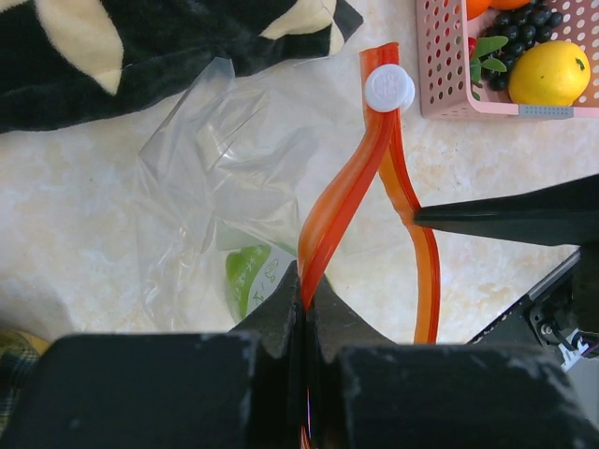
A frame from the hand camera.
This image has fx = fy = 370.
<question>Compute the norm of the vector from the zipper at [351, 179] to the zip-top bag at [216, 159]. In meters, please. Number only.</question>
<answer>0.26</answer>
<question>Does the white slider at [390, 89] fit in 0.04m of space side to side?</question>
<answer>Yes</answer>
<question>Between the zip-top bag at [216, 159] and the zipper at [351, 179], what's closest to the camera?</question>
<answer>zipper</answer>
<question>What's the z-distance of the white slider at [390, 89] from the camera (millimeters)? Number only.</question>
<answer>120</answer>
